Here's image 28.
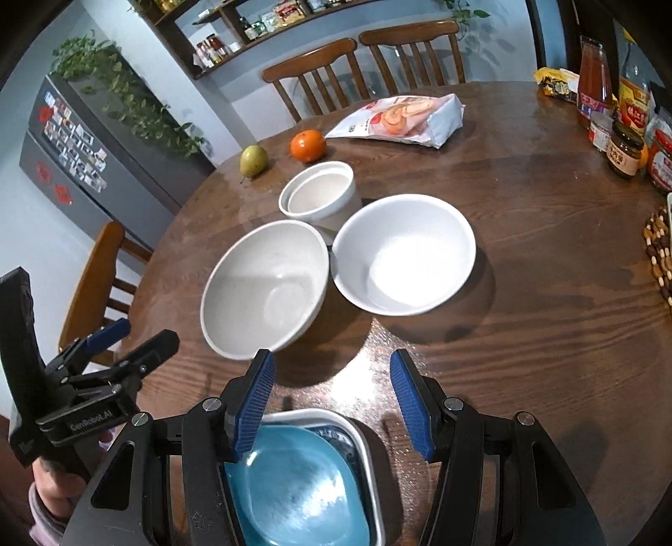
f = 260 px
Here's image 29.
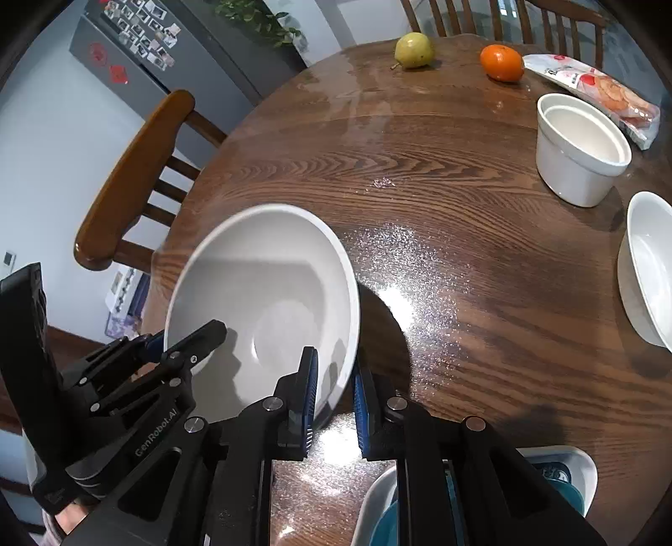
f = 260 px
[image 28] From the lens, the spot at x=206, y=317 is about 9.1 inches away.
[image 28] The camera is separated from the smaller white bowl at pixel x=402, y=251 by 9.4 inches.
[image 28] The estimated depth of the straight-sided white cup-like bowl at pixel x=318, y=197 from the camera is 11.1 inches.
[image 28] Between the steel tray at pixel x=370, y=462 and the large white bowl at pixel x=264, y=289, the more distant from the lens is the large white bowl.
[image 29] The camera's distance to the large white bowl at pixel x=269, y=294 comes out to 7.2 inches.
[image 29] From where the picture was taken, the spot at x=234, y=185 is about 11.9 inches away.
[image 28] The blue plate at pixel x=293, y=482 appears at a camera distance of 6.4 inches.
